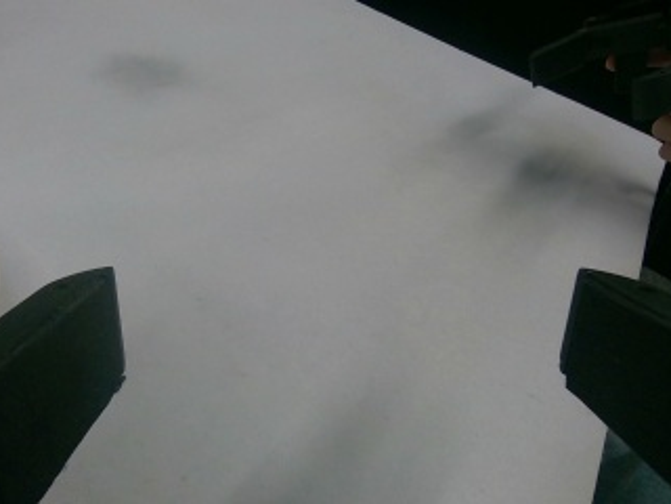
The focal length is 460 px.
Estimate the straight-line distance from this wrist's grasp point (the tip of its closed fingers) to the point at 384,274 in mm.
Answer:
129

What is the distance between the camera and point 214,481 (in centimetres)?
14.5

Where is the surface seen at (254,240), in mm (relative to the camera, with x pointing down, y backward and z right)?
(-6, -229, -41)

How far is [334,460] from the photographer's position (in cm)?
16.3

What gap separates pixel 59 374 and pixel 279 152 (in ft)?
0.793

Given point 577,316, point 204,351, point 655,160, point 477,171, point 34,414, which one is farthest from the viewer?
point 655,160

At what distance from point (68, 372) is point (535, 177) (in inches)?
14.61

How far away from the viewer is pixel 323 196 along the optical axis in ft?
0.896

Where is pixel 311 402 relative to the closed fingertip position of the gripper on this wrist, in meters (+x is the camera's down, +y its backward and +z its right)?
(0.051, -0.062, -0.010)

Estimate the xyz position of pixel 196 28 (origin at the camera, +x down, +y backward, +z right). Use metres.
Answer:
(-0.199, -0.395, -0.124)

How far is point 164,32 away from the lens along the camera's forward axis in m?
0.371

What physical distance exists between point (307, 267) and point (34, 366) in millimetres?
169

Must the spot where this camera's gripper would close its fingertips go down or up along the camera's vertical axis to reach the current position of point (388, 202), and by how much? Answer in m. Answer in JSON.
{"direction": "up", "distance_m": 0.038}

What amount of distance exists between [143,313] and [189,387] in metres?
0.038

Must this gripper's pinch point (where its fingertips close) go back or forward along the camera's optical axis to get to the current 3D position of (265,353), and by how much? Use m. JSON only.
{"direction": "forward", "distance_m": 0.071}

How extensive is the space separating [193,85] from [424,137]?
18.1cm

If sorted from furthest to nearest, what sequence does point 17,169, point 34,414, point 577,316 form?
point 17,169 → point 577,316 → point 34,414

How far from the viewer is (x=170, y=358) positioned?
0.560ft

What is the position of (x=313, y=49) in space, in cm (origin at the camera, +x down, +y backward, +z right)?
(-19.3, -43.3, -2.2)

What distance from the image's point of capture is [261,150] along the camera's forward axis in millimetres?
288

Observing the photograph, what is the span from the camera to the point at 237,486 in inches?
5.78

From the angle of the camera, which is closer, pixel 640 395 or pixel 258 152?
pixel 640 395

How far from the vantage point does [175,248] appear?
0.689ft

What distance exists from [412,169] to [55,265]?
23.2cm

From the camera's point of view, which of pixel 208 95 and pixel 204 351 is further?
pixel 208 95

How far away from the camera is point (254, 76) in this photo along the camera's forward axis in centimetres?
35.9

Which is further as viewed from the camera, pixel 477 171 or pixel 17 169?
pixel 477 171
